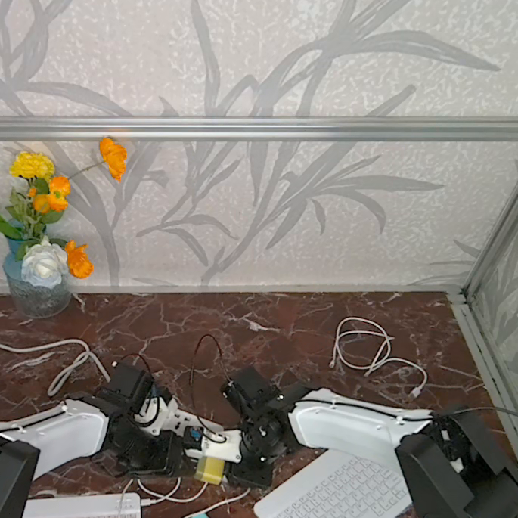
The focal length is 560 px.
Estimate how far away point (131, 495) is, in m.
0.923
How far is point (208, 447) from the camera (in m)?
0.866
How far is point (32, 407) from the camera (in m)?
1.049
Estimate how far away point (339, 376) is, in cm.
109.1
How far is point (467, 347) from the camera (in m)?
1.149
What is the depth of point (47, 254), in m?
0.894
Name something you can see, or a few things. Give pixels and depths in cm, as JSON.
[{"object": "white white-keyboard charging cable", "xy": [359, 345], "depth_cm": 114.2}, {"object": "glass vase with flowers", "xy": [39, 267], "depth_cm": 89.9}, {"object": "grey power strip cable", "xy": [35, 339], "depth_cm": 114.9}]
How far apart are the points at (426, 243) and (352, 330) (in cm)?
25.1
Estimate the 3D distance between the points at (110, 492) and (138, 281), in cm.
50.6
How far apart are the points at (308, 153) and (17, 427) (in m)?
0.755
